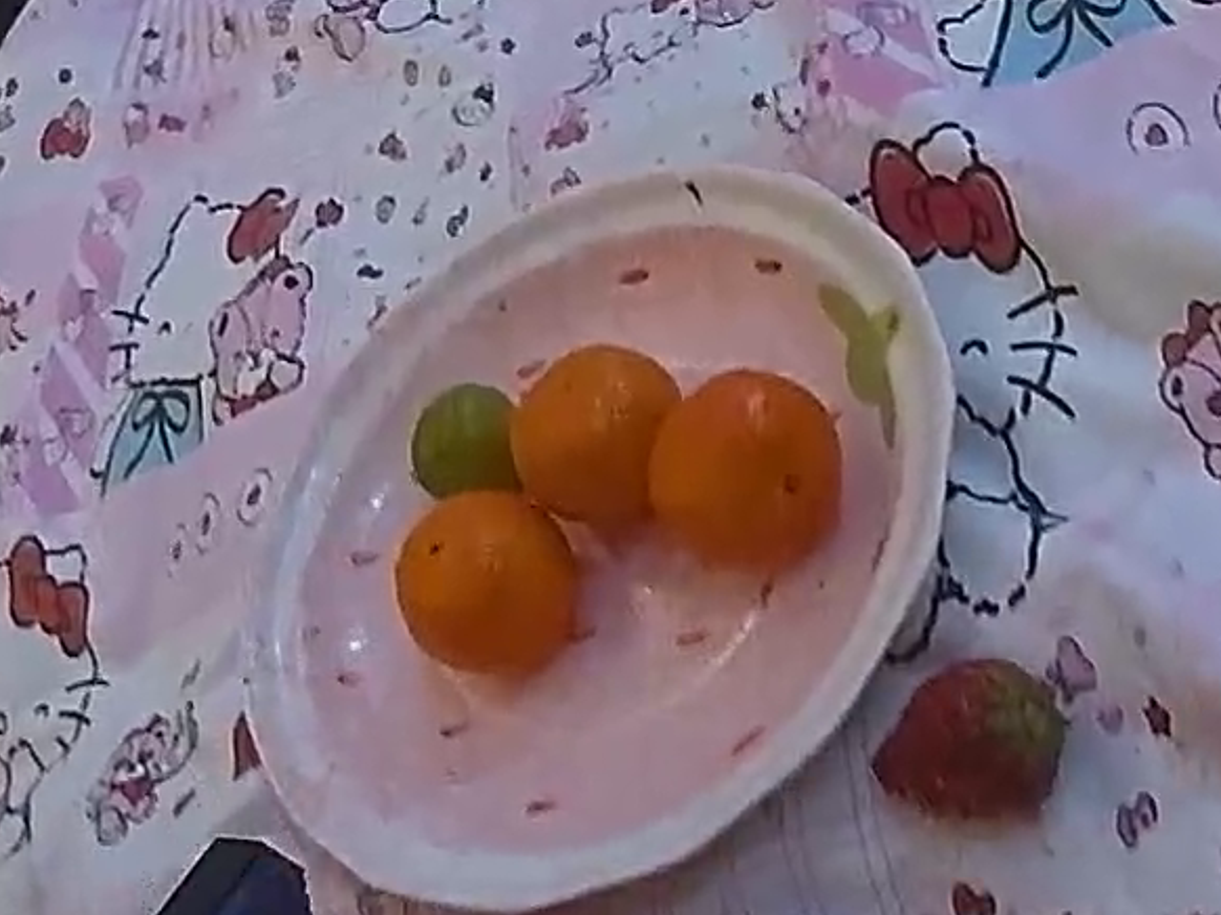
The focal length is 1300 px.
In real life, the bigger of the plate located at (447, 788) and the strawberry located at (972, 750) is the plate.
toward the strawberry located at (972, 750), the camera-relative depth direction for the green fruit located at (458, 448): closer
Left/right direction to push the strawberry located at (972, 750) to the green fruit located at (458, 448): left.
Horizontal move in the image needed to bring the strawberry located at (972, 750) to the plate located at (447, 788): left.
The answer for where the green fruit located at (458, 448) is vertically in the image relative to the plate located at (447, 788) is up.
